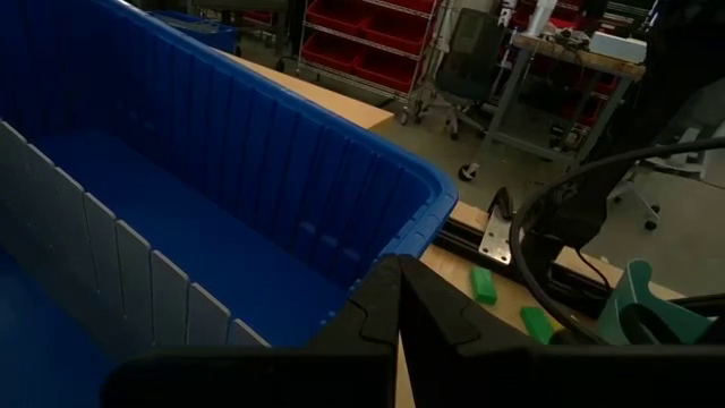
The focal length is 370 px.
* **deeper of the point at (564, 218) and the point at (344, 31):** point at (344, 31)
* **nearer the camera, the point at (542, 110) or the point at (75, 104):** point at (75, 104)
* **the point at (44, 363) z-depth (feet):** 1.0
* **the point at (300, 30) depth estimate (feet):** 11.5
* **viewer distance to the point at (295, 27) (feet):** 11.6
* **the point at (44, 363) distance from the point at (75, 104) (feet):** 1.2
